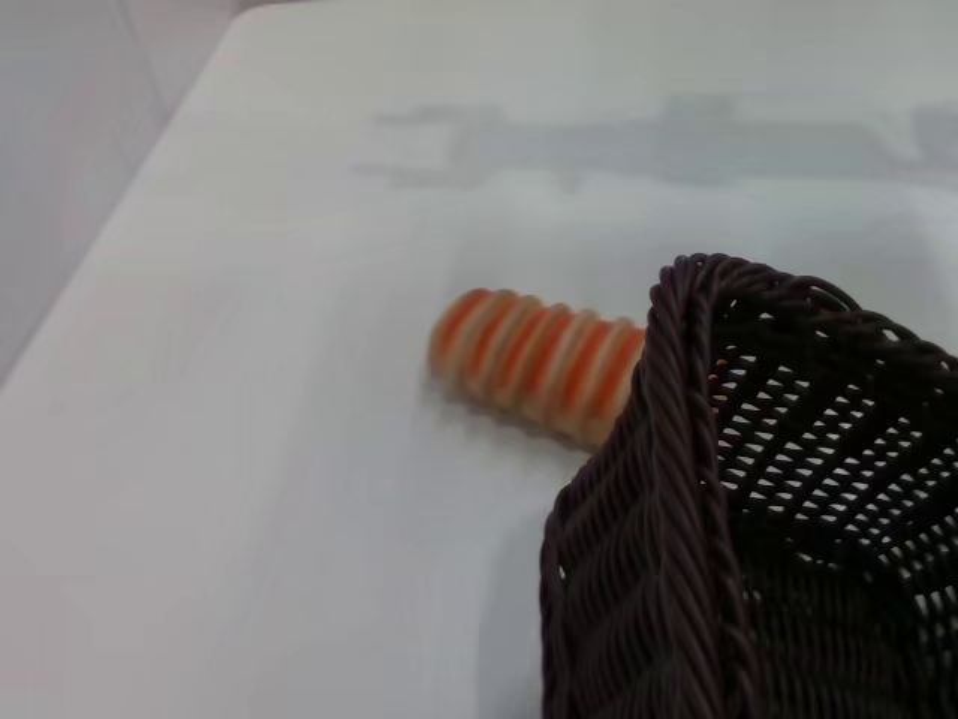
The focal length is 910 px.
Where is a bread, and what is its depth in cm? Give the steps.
Position in the image: (536, 360)
Edge pixels: (509, 415), (554, 304)
Size in the image = √((554 − 509)² + (415 − 304)²) = 120 px
True size ≈ 6.2 cm
Distance = focal length × true size ÷ size in the image = 910 × 6.2 ÷ 120 = 47.0 cm
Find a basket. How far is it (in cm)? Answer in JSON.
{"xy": [747, 493], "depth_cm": 40.2}
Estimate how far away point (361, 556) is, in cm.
43.7
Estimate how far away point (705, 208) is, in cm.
57.3
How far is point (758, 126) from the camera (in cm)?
62.1
